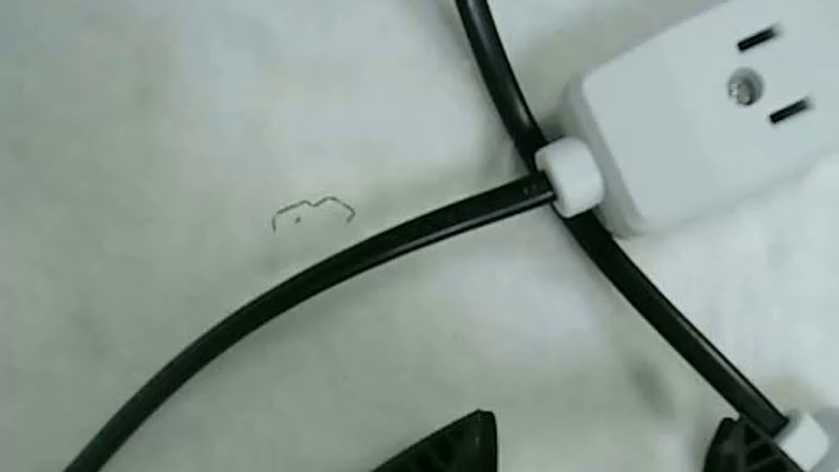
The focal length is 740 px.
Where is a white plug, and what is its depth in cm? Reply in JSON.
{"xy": [777, 78], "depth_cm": 11.7}
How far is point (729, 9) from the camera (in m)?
0.12
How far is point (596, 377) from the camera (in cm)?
13.8
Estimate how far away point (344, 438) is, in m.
0.13
